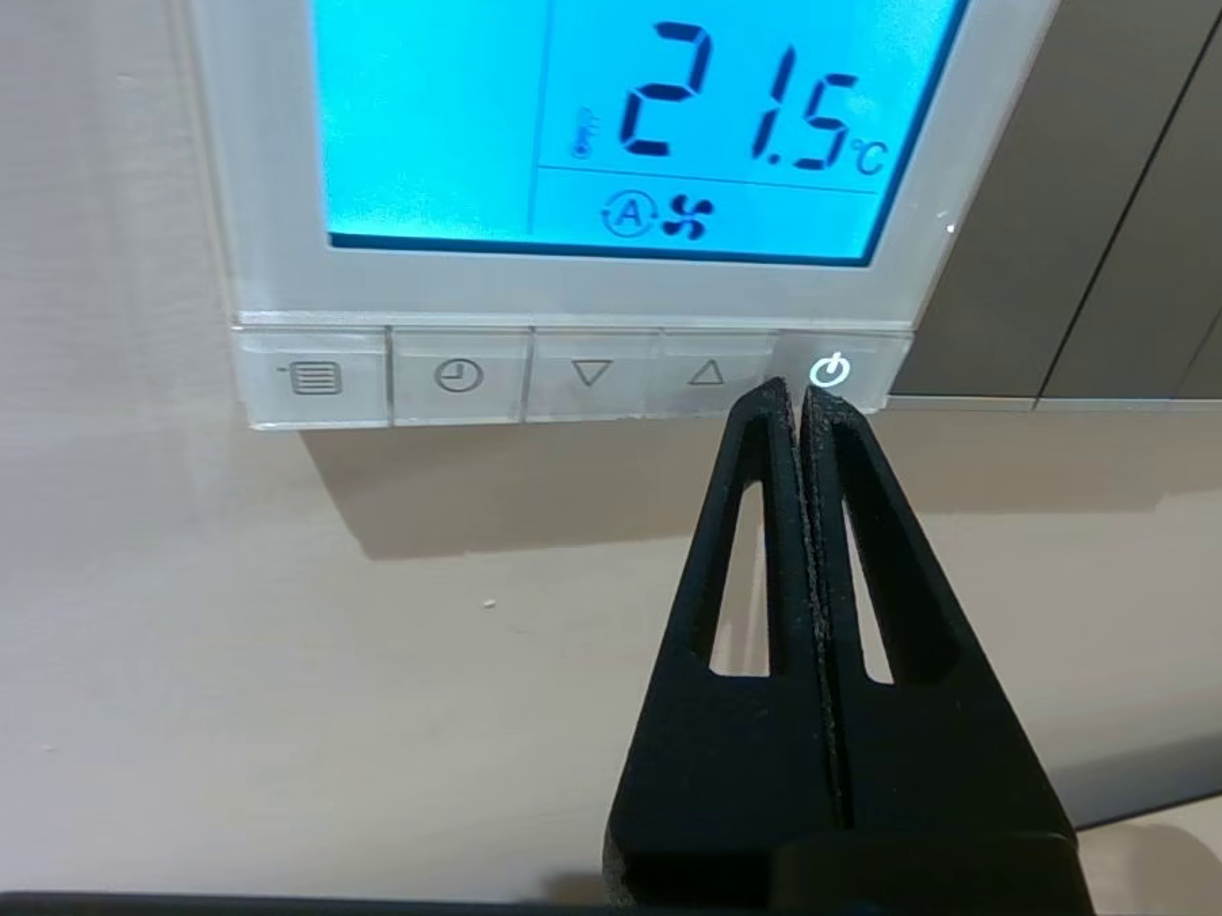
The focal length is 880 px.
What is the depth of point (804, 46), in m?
0.10
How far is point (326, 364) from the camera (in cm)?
10.5
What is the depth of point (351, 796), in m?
0.20
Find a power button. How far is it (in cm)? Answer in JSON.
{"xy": [831, 371], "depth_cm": 13.1}
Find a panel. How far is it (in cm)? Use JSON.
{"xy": [261, 145], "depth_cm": 8.7}
